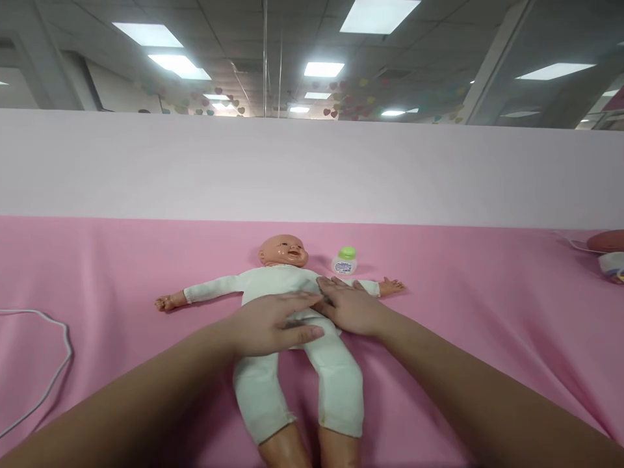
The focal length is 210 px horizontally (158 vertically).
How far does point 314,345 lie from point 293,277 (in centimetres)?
16.7

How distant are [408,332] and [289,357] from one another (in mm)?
183

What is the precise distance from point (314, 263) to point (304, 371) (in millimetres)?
316

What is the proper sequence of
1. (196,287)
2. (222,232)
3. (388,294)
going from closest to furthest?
(196,287)
(388,294)
(222,232)

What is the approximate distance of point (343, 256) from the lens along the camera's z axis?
50.8cm

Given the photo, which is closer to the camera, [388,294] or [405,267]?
[388,294]

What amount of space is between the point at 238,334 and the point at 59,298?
45.4 centimetres

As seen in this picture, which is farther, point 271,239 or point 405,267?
point 405,267

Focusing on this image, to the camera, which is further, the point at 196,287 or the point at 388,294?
the point at 388,294

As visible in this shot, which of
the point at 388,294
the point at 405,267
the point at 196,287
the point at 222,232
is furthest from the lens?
the point at 222,232

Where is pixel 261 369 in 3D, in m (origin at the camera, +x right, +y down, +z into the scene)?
(-0.064, 0.227, 0.255)

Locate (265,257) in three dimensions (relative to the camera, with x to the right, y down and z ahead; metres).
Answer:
(-0.107, 0.073, 0.465)

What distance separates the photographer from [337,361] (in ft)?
0.896

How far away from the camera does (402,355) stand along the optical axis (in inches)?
11.42

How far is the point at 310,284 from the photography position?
1.374ft

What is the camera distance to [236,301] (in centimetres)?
39.9

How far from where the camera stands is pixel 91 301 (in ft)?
1.183

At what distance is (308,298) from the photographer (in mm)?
316

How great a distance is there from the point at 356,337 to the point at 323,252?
321 mm

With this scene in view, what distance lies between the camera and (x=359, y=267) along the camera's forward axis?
23.28 inches

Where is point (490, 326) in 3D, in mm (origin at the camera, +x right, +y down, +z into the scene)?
(326, 228, 446)

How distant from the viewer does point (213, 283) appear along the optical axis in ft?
1.327

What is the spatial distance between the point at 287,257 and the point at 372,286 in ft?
0.650
